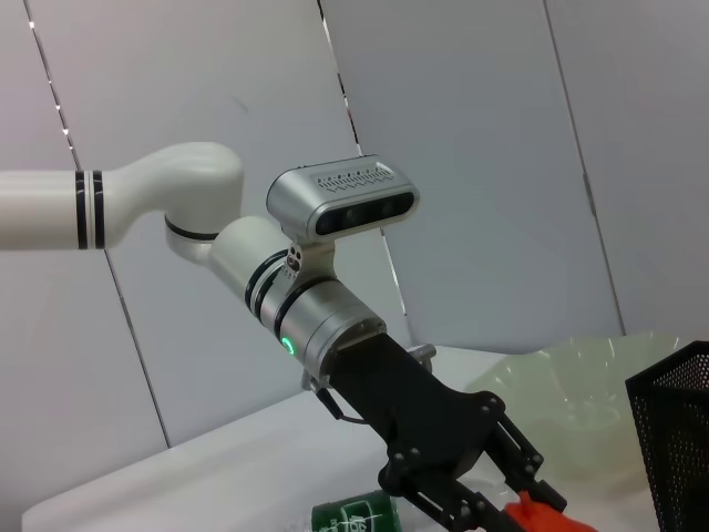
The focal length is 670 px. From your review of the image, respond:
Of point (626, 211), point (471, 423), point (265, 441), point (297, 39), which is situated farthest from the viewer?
point (297, 39)

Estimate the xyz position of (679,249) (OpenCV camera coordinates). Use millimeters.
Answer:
(305, -17, 651)

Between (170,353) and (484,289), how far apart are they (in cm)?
43.6

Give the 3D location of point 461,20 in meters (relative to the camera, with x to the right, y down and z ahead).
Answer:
(0.118, -0.294, 0.805)

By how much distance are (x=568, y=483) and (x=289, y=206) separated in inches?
12.19

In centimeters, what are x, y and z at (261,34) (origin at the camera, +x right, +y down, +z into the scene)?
(-14.5, -33.7, 97.7)

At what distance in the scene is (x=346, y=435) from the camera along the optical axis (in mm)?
763

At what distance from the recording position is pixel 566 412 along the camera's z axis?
0.634 meters

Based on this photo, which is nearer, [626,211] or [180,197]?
[180,197]

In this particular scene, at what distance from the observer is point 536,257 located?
81.3 centimetres

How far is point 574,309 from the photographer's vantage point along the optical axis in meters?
0.786

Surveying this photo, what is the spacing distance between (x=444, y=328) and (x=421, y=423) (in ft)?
2.112

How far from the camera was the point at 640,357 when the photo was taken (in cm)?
62.6

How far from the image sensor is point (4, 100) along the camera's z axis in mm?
825

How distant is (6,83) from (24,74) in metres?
0.025

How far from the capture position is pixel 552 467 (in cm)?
53.4

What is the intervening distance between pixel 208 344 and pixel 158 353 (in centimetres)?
6.8

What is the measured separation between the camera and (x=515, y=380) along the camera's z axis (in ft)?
2.120

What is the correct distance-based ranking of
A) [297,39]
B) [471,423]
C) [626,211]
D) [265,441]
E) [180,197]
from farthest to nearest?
1. [297,39]
2. [265,441]
3. [626,211]
4. [180,197]
5. [471,423]

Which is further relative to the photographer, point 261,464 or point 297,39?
point 297,39

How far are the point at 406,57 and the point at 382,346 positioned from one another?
0.583 meters

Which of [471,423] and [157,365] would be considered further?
[157,365]

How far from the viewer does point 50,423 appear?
84.4 centimetres
